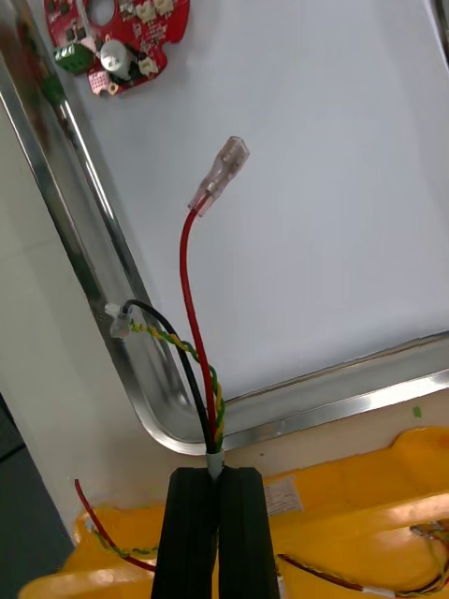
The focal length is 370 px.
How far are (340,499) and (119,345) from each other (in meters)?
0.158

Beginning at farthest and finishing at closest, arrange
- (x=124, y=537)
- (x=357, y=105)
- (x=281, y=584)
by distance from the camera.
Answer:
1. (x=281, y=584)
2. (x=124, y=537)
3. (x=357, y=105)

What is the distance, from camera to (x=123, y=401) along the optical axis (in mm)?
267

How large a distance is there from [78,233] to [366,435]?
0.231 metres

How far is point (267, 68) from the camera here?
8.32 inches

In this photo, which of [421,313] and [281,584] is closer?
[421,313]

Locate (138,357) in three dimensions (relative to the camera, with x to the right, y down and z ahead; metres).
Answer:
(-0.049, 0.037, 0.233)

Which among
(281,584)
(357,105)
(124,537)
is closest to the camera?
(357,105)

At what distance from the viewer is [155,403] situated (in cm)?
23.4

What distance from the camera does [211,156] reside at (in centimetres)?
22.4

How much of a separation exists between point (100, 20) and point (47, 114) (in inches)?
2.45

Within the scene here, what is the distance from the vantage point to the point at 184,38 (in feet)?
0.696

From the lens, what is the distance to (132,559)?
0.708 ft

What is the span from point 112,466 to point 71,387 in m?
0.069

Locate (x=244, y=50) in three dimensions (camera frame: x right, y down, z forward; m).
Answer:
(0.016, -0.143, 0.210)

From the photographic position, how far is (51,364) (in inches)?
10.50

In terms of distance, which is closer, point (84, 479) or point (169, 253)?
point (169, 253)

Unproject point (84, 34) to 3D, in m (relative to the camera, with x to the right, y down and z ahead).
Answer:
(-0.077, -0.155, 0.213)

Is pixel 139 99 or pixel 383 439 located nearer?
pixel 139 99

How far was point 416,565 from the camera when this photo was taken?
0.885 ft

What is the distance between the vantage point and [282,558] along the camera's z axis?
278mm

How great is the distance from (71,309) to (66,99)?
13.4 cm

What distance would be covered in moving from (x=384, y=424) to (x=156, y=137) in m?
0.242
